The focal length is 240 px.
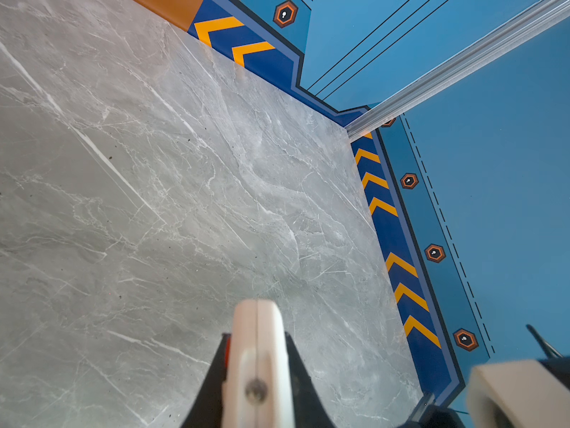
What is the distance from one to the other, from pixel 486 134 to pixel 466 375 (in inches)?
21.36

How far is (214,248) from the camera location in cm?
31.2

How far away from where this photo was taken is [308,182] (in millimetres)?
536

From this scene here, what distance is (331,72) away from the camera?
607mm

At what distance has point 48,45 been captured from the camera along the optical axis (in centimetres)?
22.8

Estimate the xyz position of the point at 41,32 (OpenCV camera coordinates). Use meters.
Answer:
(-0.263, -0.184, 0.226)

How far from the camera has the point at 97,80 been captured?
256 mm

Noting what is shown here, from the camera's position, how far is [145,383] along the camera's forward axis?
0.215m

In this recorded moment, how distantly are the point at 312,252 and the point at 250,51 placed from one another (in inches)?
15.98

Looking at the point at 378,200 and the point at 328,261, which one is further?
the point at 378,200

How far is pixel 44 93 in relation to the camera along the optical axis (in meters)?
0.214

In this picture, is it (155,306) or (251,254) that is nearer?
(155,306)

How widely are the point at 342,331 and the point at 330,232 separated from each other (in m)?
0.182

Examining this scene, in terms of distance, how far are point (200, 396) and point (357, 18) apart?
617mm

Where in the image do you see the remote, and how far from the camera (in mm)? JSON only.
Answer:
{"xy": [258, 325], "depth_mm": 67}

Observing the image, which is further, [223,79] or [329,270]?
[329,270]

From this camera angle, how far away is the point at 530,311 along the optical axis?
578 millimetres

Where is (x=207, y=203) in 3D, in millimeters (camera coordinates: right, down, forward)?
(-109, -14, 323)
